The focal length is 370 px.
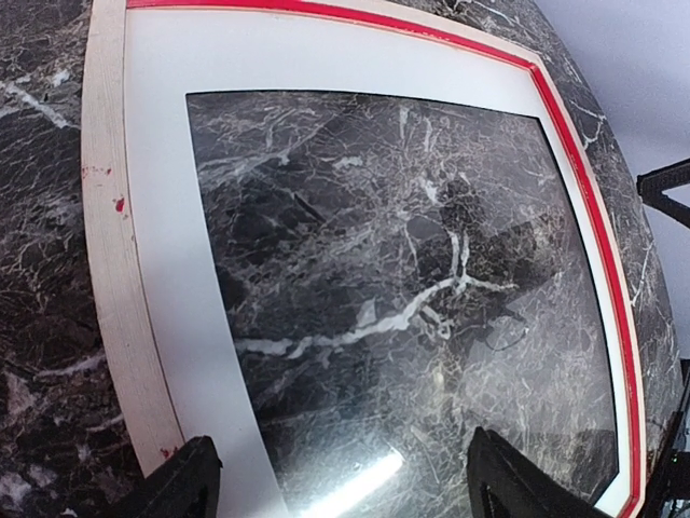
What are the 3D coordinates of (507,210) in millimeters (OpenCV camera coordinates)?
(105, -30, 209)

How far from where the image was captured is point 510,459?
7.1cm

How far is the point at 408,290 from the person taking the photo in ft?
0.532

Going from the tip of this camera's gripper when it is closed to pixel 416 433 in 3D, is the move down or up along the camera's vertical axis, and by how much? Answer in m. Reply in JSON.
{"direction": "down", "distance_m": 0.022}

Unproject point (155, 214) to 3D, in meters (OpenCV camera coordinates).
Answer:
(-0.063, -0.016, 0.119)

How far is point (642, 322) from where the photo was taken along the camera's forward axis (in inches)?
11.38

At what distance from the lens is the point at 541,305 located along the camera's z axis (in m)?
0.205

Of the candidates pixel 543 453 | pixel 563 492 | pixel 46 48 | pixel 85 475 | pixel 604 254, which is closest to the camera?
pixel 563 492

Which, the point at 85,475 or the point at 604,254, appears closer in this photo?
the point at 85,475

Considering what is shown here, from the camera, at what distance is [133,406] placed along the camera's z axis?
8.9cm

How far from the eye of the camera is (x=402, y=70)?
0.632 ft

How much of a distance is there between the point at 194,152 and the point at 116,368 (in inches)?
3.35

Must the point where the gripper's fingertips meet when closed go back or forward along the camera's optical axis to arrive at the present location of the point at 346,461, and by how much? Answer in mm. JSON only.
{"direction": "forward", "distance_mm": 39}

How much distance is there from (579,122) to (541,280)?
0.738ft

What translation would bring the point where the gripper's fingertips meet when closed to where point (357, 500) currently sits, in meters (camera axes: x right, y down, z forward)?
(0.006, 0.044, 0.037)

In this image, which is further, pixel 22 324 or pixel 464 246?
pixel 464 246

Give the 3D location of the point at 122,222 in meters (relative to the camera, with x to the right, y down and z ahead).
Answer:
(-0.064, -0.011, 0.099)

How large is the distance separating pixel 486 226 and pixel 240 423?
16.1cm

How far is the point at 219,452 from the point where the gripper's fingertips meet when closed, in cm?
4.9

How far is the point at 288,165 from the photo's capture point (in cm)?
15.0

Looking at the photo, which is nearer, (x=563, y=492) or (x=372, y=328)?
(x=563, y=492)

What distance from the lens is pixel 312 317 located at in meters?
0.140

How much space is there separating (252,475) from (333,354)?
5.6cm

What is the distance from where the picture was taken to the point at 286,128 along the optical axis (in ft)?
0.505

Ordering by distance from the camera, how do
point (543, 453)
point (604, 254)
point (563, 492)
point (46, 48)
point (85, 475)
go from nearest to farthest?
point (563, 492)
point (85, 475)
point (46, 48)
point (543, 453)
point (604, 254)

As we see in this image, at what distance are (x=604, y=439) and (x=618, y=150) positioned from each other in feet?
1.145
